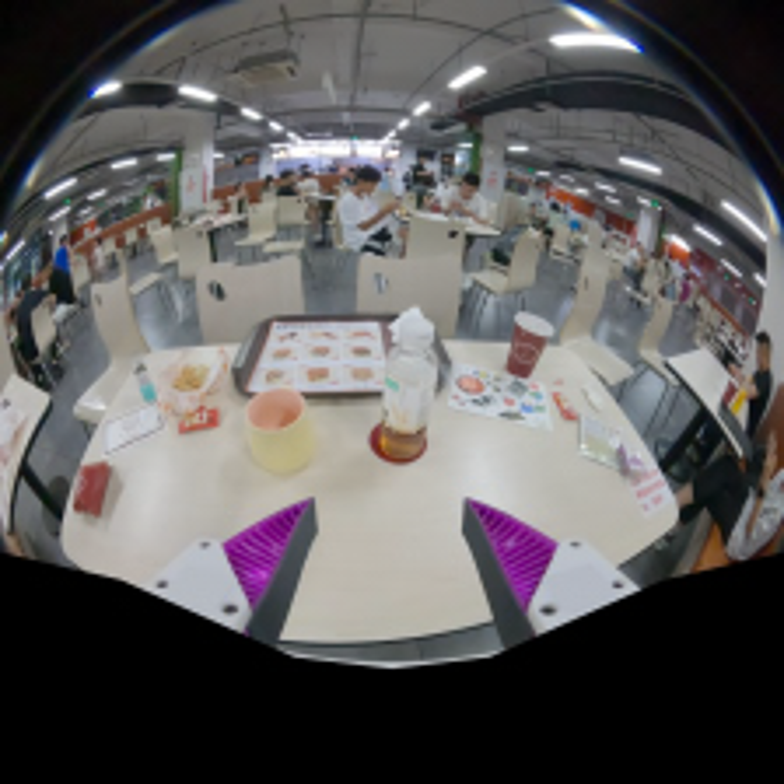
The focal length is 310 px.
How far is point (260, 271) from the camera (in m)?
0.801
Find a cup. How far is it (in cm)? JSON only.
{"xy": [271, 439], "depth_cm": 36.5}
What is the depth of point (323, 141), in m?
5.365
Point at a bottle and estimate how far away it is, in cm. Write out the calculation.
Location: (411, 369)
Edges: (385, 384), (433, 389)
Apparent span = √((433 - 385)² + (389 - 384)²) = 48 px
Physical span ≈ 5.9 cm
Depth = focal length · physical span / apparent span = 310 · 5.9 / 48 = 38.1 cm
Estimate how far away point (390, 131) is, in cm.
541.6
